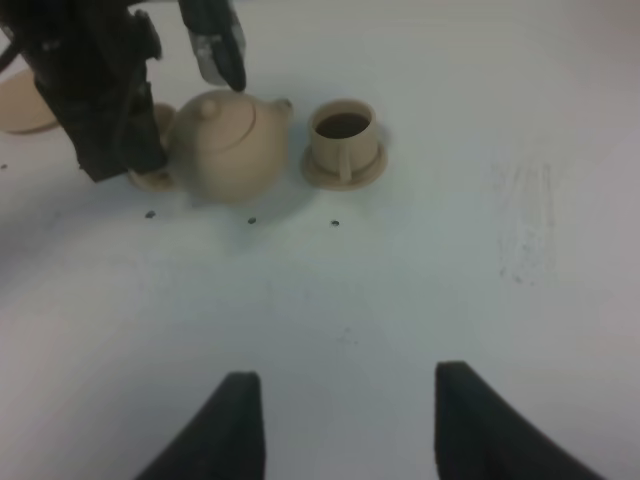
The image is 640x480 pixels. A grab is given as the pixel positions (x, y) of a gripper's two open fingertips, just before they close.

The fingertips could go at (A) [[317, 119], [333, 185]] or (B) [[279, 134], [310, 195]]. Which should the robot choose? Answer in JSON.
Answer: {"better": "A", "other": "slips"}

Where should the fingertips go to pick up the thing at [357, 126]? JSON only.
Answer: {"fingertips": [[299, 151], [390, 140]]}

